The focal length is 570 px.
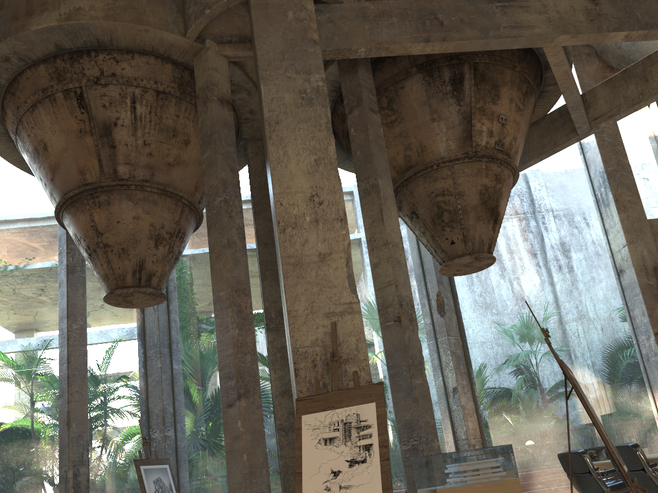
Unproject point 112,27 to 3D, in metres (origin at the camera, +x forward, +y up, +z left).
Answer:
(7.09, 2.54, 2.54)

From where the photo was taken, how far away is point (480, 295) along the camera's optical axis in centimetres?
4911

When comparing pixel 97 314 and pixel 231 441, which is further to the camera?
pixel 97 314

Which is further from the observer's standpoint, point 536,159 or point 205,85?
point 536,159

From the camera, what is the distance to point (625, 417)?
4193 cm

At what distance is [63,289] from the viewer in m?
9.20

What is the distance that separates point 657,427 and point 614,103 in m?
42.5

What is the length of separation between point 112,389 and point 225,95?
1353 inches

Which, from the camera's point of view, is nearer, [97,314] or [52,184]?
[52,184]

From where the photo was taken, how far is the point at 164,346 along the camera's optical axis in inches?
396

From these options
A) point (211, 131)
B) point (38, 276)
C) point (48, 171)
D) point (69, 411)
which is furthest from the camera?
point (38, 276)

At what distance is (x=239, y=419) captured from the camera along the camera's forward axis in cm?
570

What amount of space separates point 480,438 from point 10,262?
144 feet

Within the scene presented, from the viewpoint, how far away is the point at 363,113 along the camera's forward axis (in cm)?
734

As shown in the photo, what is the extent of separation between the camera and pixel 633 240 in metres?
11.2

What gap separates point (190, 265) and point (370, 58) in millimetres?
36602

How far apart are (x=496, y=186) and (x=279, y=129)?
3.91 m

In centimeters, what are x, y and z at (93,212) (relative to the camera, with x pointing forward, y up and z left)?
(746, 43, 304)

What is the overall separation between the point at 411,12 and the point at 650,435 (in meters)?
45.8

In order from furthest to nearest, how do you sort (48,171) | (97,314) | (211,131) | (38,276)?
(97,314)
(38,276)
(48,171)
(211,131)

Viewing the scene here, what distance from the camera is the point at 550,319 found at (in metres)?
50.5

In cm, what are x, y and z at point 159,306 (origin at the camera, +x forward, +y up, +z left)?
(1030, -108, 309)

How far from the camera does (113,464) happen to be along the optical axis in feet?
118
